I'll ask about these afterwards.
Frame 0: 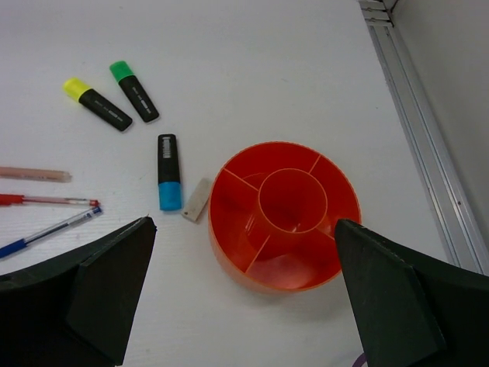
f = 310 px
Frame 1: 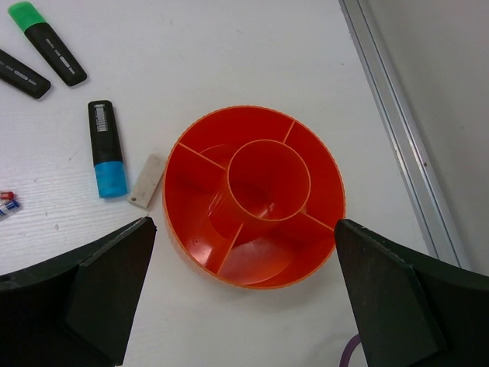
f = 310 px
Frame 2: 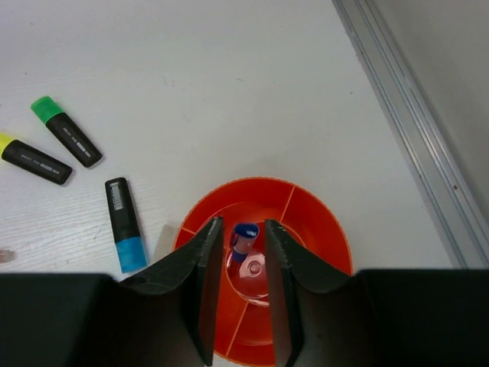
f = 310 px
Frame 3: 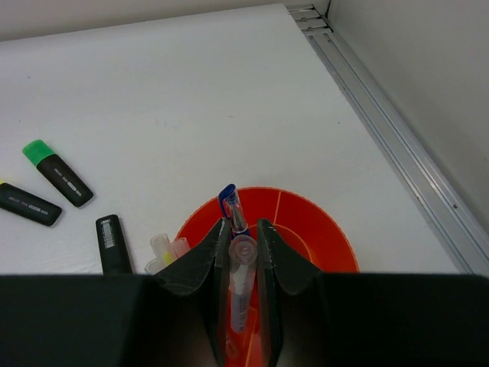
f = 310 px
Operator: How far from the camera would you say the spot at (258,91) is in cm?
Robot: 44.9 centimetres
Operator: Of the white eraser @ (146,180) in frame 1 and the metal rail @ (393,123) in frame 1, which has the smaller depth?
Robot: the white eraser
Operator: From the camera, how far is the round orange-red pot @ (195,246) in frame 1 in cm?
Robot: 29.6 centimetres
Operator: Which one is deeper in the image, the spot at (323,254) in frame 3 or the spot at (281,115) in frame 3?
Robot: the spot at (281,115) in frame 3
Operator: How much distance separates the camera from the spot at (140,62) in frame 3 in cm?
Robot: 46.2 centimetres
